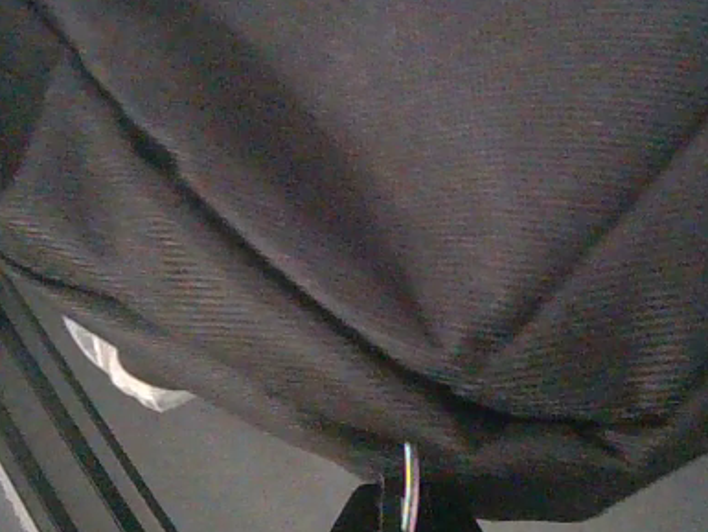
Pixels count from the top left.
Q1. Estimate the distance from the camera to point (x=188, y=477).
A1. 310 millimetres

Q2. Estimate the distance from the camera to point (x=170, y=227).
A2. 113 millimetres

Q3. Estimate the distance from the camera to point (x=107, y=418).
A3. 336 millimetres

Q4. Estimate the distance from the camera to point (x=85, y=426).
A4. 342 millimetres

